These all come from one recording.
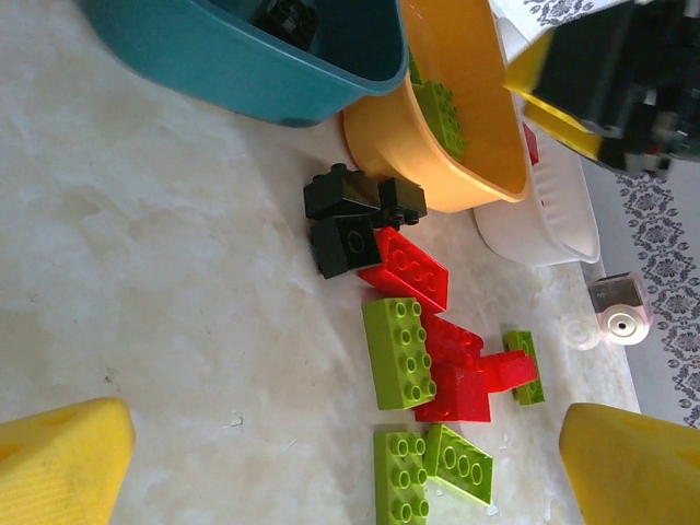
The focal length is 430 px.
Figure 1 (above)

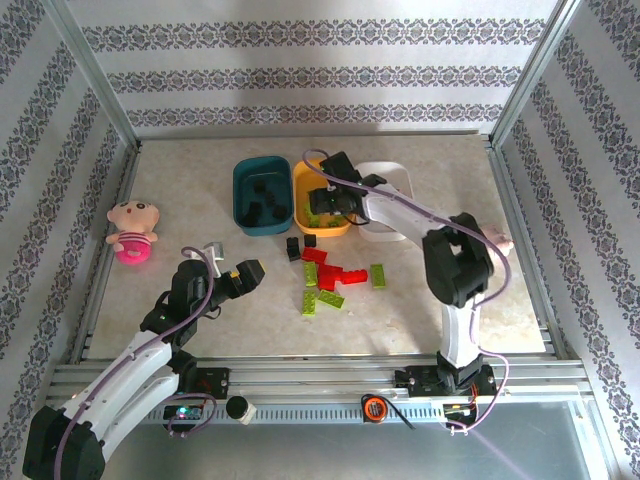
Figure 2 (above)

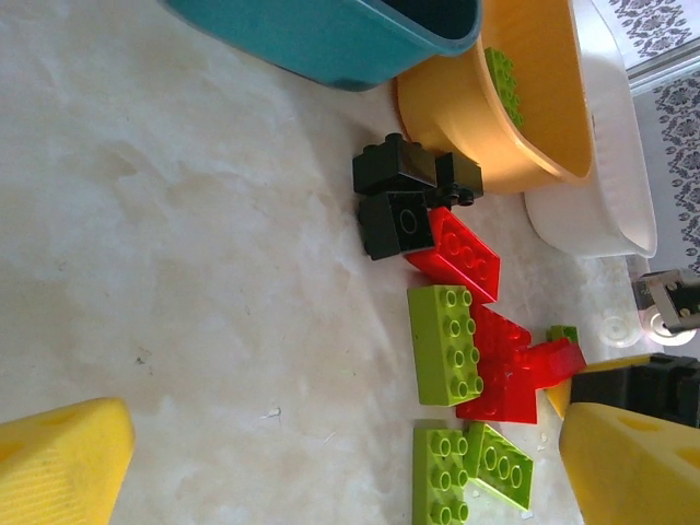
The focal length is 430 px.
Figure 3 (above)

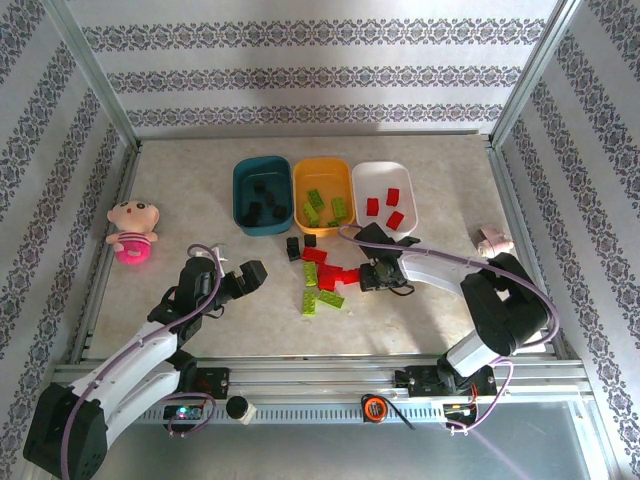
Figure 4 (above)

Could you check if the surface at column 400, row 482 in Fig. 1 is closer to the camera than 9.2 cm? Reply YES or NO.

NO

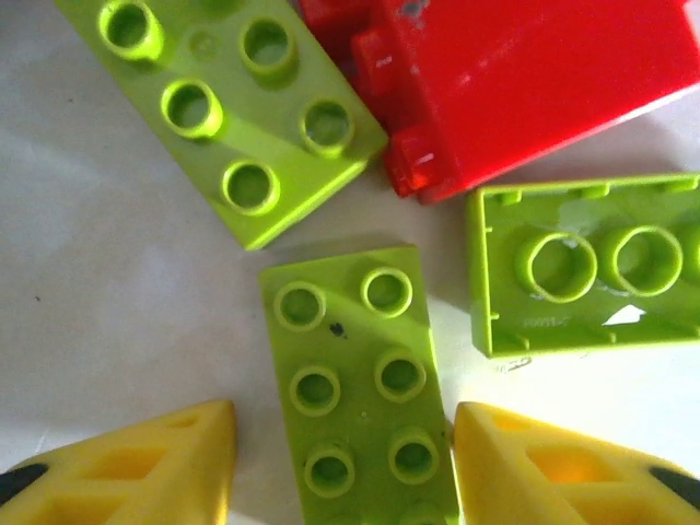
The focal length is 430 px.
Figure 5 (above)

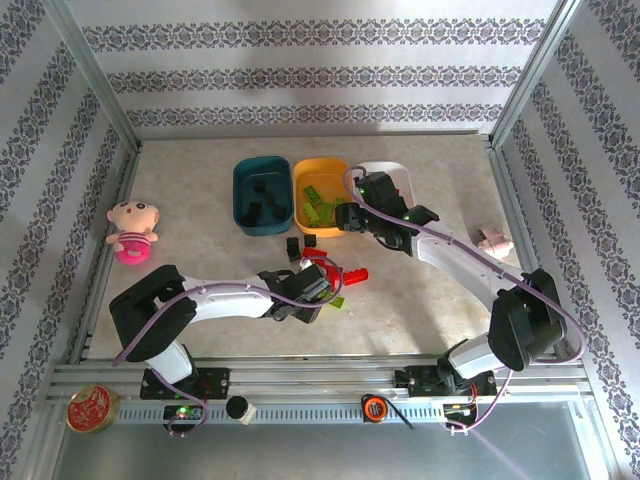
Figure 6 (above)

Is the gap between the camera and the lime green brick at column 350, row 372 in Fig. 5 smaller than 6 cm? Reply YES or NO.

NO

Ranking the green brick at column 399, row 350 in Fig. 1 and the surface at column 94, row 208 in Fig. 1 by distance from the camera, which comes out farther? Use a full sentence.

Of the green brick at column 399, row 350 in Fig. 1 and the surface at column 94, row 208 in Fig. 1, the more distant from the viewpoint is the green brick at column 399, row 350 in Fig. 1.

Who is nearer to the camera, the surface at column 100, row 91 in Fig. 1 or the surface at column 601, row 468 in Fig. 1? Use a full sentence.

Between the surface at column 100, row 91 in Fig. 1 and the surface at column 601, row 468 in Fig. 1, the one closer to the camera is the surface at column 601, row 468 in Fig. 1.

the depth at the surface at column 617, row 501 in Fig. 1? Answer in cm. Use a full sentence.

The camera is separated from the surface at column 617, row 501 in Fig. 1 by 7.7 cm.

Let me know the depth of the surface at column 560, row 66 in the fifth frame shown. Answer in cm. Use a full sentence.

The z-distance from the camera to the surface at column 560, row 66 in the fifth frame shown is 5.9 cm.

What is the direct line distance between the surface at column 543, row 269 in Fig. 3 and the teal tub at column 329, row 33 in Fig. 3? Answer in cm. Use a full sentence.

The estimated distance from the teal tub at column 329, row 33 in Fig. 3 to the surface at column 543, row 269 in Fig. 3 is 29.2 cm.

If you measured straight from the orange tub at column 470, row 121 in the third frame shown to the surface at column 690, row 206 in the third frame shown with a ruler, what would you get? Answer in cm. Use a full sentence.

The distance from the orange tub at column 470, row 121 in the third frame shown to the surface at column 690, row 206 in the third frame shown is 66.9 cm.

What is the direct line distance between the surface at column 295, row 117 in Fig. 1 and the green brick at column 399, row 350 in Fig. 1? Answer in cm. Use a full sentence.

The distance from the surface at column 295, row 117 in Fig. 1 to the green brick at column 399, row 350 in Fig. 1 is 14.4 cm.

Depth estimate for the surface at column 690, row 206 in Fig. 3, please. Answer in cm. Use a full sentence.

By my estimate, the surface at column 690, row 206 in Fig. 3 is 68.5 cm from the camera.

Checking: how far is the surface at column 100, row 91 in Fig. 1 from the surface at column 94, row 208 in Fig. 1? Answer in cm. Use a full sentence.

A straight line from the surface at column 100, row 91 in Fig. 1 to the surface at column 94, row 208 in Fig. 1 would be 5.5 cm long.

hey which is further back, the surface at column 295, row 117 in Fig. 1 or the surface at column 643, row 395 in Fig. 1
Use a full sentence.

Out of the surface at column 295, row 117 in Fig. 1 and the surface at column 643, row 395 in Fig. 1, the one further from the camera is the surface at column 643, row 395 in Fig. 1.

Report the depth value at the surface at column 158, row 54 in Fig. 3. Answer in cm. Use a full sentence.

The range from the camera to the surface at column 158, row 54 in Fig. 3 is 16.7 cm.

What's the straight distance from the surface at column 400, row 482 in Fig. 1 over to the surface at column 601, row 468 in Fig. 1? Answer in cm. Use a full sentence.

The segment joining the surface at column 400, row 482 in Fig. 1 and the surface at column 601, row 468 in Fig. 1 has a length of 16.7 cm.

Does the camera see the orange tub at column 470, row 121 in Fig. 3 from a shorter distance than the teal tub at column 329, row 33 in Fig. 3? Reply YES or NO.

NO

